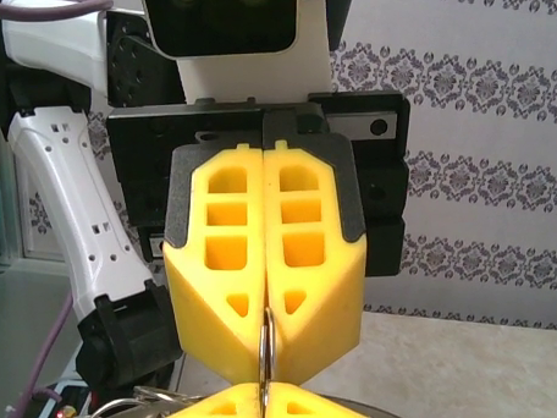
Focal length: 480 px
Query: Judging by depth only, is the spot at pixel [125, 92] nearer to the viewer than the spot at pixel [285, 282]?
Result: No
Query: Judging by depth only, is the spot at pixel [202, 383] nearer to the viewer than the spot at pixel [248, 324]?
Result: No
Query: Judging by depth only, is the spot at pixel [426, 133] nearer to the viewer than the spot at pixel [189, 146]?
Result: No
